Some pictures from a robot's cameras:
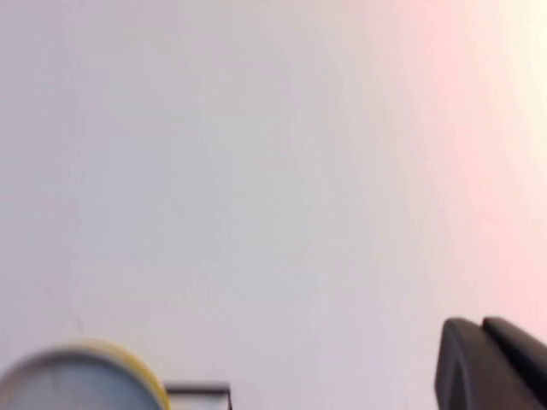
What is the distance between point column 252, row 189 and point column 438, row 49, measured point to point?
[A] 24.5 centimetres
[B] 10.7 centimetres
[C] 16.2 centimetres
[A] 24.5 centimetres
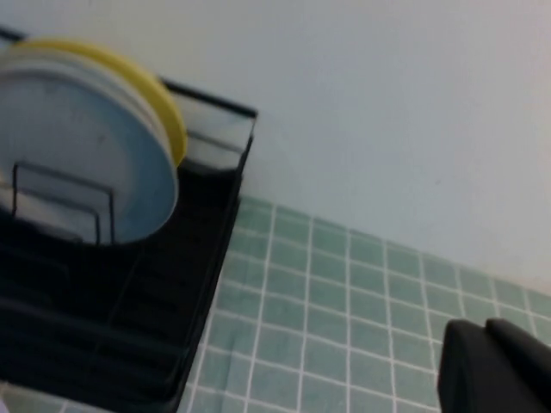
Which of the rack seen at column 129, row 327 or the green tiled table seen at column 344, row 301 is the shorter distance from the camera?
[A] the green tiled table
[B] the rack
[B] the rack
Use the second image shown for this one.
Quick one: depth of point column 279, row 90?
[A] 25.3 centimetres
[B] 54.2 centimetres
[B] 54.2 centimetres
